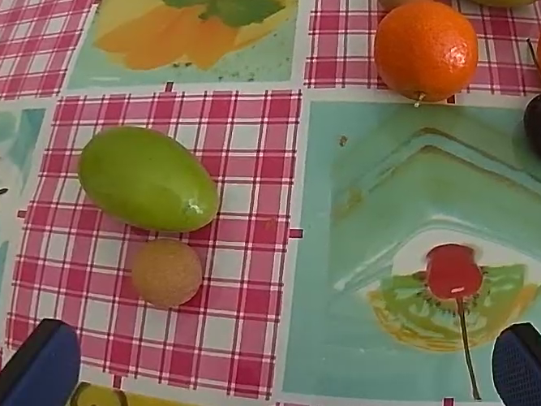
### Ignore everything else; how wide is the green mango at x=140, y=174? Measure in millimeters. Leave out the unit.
35

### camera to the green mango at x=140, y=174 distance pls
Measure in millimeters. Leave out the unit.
171

